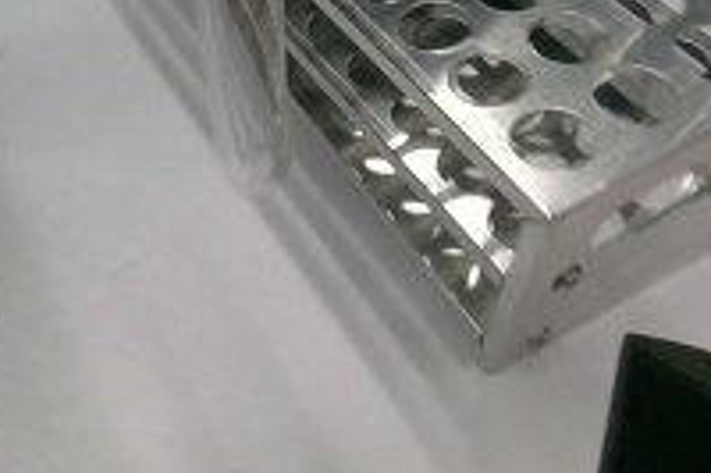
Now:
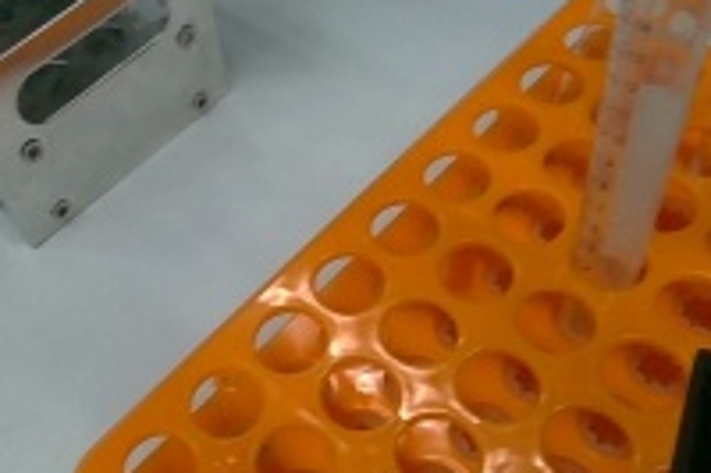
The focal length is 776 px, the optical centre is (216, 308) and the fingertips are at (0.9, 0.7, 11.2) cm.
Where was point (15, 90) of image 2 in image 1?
[609, 215]
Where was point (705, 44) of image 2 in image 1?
out of view
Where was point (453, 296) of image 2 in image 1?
out of view
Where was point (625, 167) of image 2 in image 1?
out of view
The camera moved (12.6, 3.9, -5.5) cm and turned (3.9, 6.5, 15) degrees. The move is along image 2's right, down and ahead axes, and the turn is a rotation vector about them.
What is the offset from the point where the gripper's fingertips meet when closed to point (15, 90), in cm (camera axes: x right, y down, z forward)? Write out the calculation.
In image 1: (609, 215)
Lens distortion: small
With the camera's turn undone = (609, 215) rotated by (-3.9, -6.5, -15) degrees = (474, 189)
Disparity in x = 474 - 15 = 459 px
Pixels from centre = 474 - 216 = 258 px
Depth = (focal length * move right - pixels from centre * move ahead) / disparity = (776 * 12.6 - 258 * (-5.5)) / 459 = (9777.6 - (-1419)) / 459 = 11196.6 / 459 = 24.4 cm
Right of the camera = (x - centre x) * depth / focal length = (15 - 216) * 24.4 / 776 = -6.3 cm
Down from the camera = (y - centre y) * depth / focal length = (90 - 308) * 24.4 / 776 = -6.9 cm
Offset = (right, down, depth) - fingertips = (-6.3, -6.9, 24.4) - (0.9, 0.7, 11.2) = (-7.2, -7.6, 13.2) cm
Between the fingers? no
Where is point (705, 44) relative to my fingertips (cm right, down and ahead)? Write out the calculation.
In image 1: out of view, so can't triangulate
Estimated depth ~ 14.2 cm
Right of the camera ~ 9.1 cm
Down from the camera ~ -4.9 cm
Offset = (right, down, depth) - fingertips = (9.1, -4.9, 14.2) - (0.9, 0.7, 11.2) = (8.2, -5.6, 3.0) cm
Between the fingers? no
